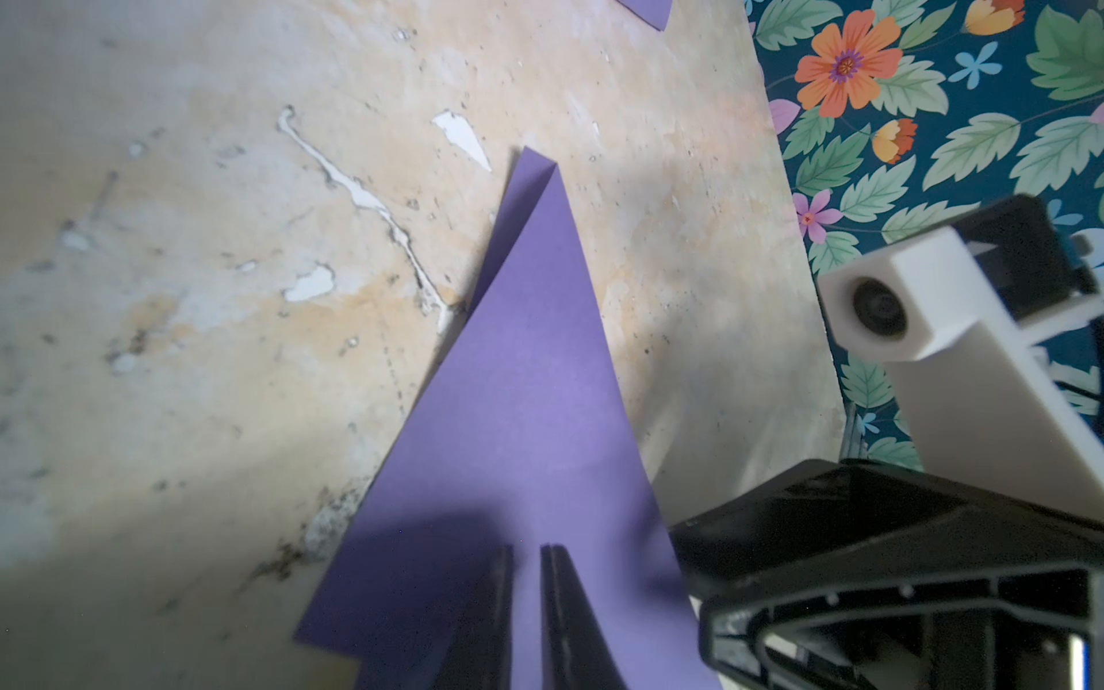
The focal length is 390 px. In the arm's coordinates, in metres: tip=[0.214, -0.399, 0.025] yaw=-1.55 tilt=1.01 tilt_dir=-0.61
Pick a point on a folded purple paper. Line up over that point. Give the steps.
Folded purple paper: pixel (524, 369)
Where the gripper would land: (519, 560)
Gap right in the image ~ 0.002 m
Gap up in the image ~ 0.047 m
Image right, in the arm's axes = (cos(yaw), sin(yaw)) = (cos(-1.55), sin(-1.55)) = (0.021, -1.000)
Image up, in the arm's axes = (-sin(yaw), cos(yaw)) = (1.000, 0.021)
Move = gap right * image right + gap up * image up = 0.002 * (0.021, -1.000) + 0.047 * (1.000, 0.021) = (0.047, -0.001) m
New position = tip + move = (0.214, -0.399) + (0.047, -0.001) = (0.261, -0.400) m
Length of the move = sqrt(0.047**2 + (-0.001)**2) = 0.047 m
Lined up already (within 0.02 m)? 0.047 >= 0.02, so no
